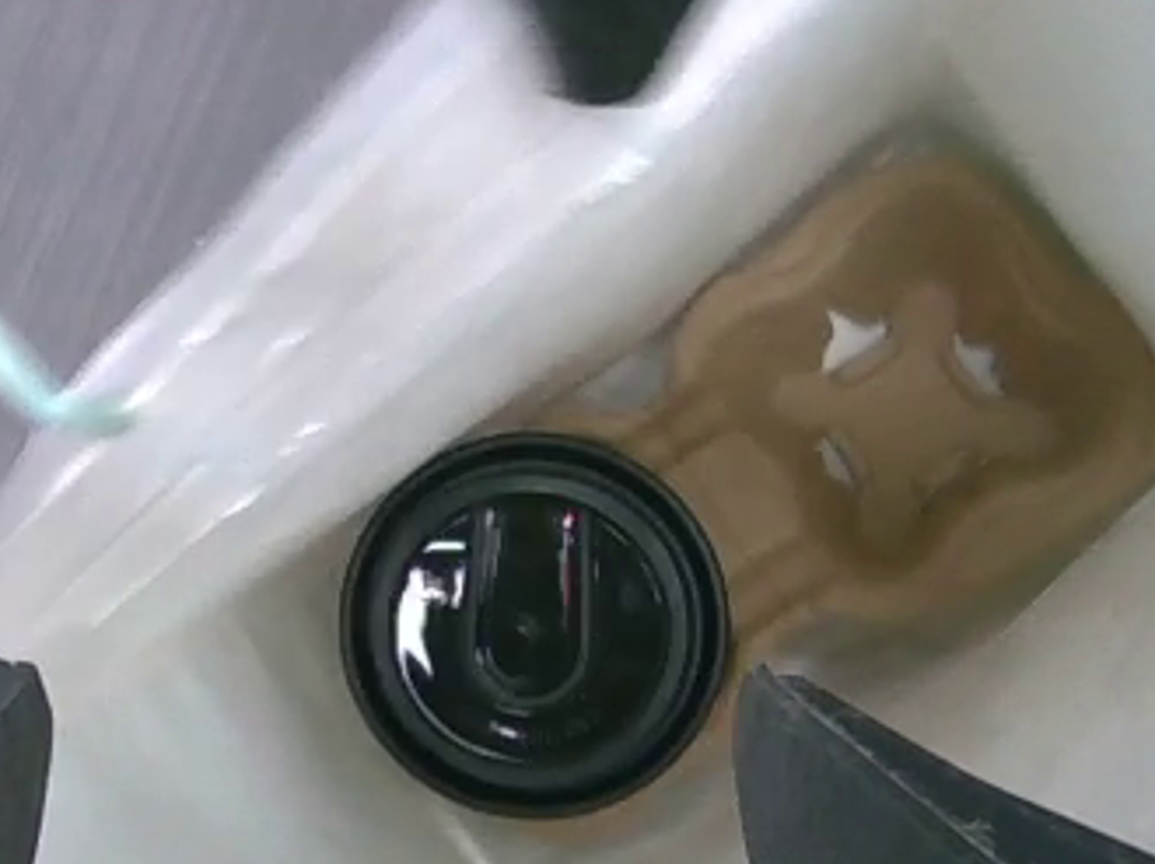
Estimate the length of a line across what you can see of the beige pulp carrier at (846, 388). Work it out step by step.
Real size ≈ 10.6 cm
Endpoints: (745, 261), (1013, 597)
Size in the image = √((1013 − 745)² + (597 − 261)²) = 430 px
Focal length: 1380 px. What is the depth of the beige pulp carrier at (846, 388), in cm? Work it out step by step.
Distance = focal length × real size ÷ size in the image = 1380 × 10.6 ÷ 430 = 34.0 cm
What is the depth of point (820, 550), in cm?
35.1
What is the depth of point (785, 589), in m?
0.35
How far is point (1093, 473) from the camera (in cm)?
32.5
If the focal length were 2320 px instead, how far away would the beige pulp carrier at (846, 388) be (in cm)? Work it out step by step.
Distance = focal length × real size ÷ size in the image = 2320 × 10.6 ÷ 430 = 57.2 cm
